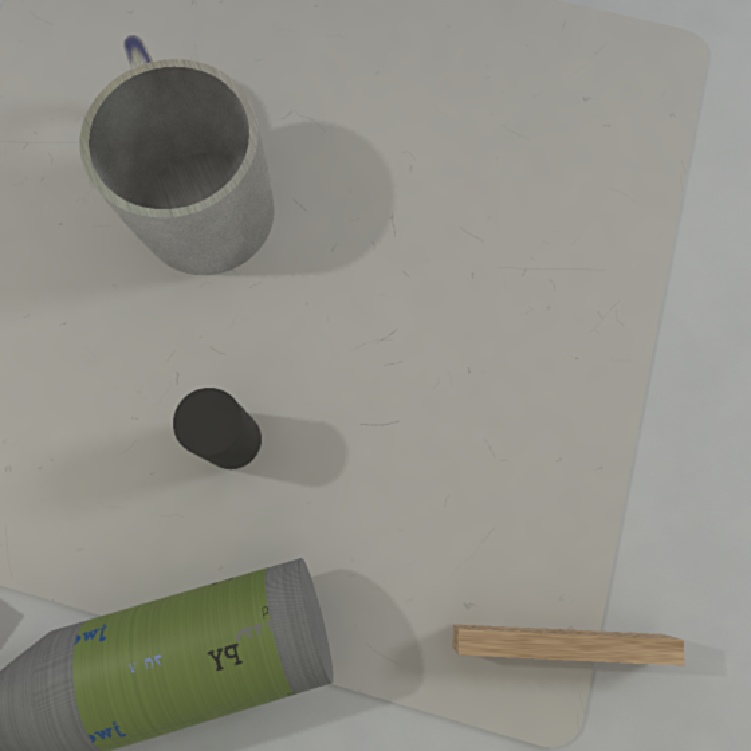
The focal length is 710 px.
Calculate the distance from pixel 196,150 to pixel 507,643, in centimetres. 28 centimeters.
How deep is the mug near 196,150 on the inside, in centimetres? 6 centimeters.
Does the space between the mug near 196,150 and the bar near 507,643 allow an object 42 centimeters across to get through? Nope.
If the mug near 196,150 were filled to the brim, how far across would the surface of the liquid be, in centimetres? 7 centimeters.
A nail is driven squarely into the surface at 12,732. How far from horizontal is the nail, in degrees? 60 deg.
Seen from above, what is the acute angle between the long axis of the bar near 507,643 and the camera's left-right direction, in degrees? 3 deg.
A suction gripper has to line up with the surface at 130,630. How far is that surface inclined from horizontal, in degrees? 41 deg.
